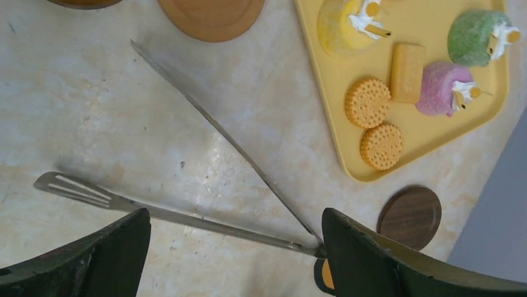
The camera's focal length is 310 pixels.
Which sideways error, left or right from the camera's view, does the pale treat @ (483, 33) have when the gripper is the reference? right
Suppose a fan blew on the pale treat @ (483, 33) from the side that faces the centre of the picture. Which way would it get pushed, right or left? right
